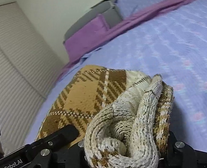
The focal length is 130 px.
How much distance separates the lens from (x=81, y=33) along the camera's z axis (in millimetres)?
1571

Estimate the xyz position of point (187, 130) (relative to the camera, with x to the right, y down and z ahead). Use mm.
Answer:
(113, 66, 144)

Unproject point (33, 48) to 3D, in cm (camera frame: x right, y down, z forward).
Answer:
(-113.3, -54.7, 179.1)

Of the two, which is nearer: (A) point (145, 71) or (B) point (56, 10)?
(A) point (145, 71)

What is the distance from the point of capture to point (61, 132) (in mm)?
121

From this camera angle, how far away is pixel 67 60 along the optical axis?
2.204 meters

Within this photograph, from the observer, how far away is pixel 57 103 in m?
0.155

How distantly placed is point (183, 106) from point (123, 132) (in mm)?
143

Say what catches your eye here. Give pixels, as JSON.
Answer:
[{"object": "garment", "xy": [129, 142]}]

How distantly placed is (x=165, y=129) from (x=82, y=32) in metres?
1.673

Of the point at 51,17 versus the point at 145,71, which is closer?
the point at 145,71

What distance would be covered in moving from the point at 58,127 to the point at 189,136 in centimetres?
16.4

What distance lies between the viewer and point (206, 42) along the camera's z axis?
222 mm

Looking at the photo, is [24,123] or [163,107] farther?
[24,123]

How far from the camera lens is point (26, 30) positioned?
176.5cm

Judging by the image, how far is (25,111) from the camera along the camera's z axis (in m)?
1.305

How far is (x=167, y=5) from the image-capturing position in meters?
0.646

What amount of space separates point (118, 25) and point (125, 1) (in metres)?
0.556
